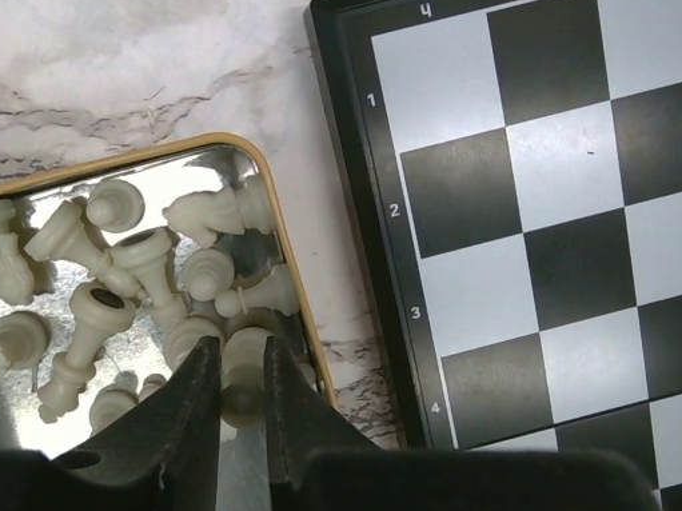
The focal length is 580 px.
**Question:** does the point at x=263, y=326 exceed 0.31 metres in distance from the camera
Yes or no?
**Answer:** no

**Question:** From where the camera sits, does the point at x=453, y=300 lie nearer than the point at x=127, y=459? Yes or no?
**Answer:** no

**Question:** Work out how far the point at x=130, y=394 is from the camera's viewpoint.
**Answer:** 0.179 metres

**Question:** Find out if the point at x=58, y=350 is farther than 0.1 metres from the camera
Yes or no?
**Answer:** yes

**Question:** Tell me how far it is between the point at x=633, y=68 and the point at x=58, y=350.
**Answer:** 0.191 metres

